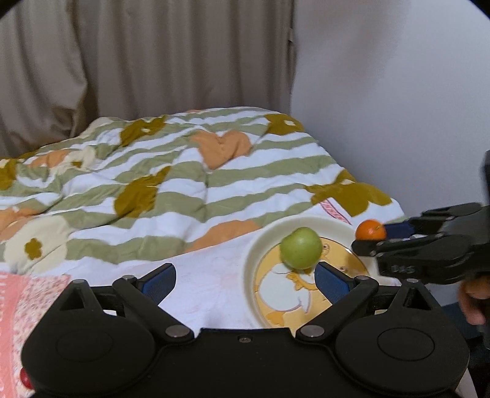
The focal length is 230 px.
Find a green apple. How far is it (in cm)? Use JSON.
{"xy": [300, 249], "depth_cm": 26.3}
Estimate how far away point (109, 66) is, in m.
0.818
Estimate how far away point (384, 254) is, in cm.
16.1
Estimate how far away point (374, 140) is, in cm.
76.2
